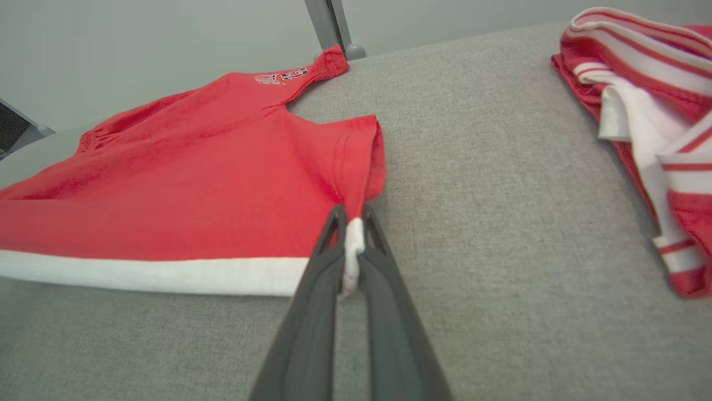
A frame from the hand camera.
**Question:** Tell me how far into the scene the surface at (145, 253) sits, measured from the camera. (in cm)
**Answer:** 16.1 centimetres

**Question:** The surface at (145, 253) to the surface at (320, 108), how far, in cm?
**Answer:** 16.9 centimetres

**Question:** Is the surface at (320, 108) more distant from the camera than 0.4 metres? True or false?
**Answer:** false

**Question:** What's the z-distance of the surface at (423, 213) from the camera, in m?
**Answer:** 0.158 metres

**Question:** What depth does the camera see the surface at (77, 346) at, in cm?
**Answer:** 16.4 centimetres

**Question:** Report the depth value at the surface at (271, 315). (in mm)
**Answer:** 145 millimetres

